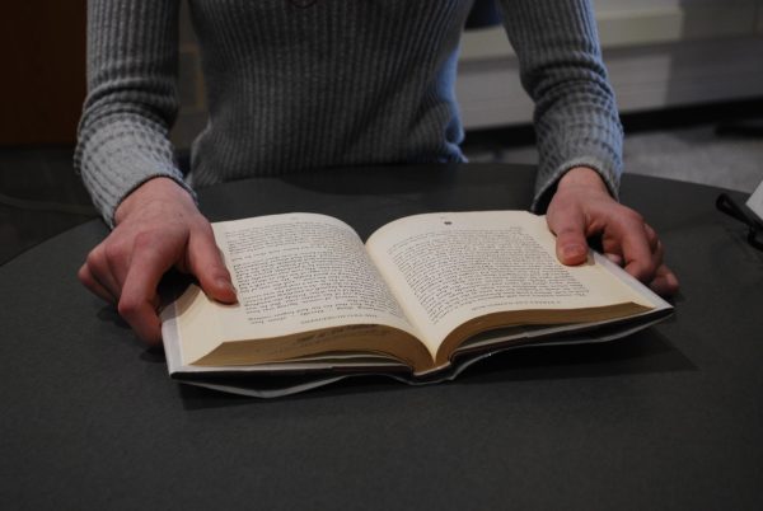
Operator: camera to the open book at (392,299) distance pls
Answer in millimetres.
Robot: It's about 683 millimetres away.
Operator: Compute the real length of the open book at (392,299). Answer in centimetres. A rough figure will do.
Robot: 29 centimetres end to end.
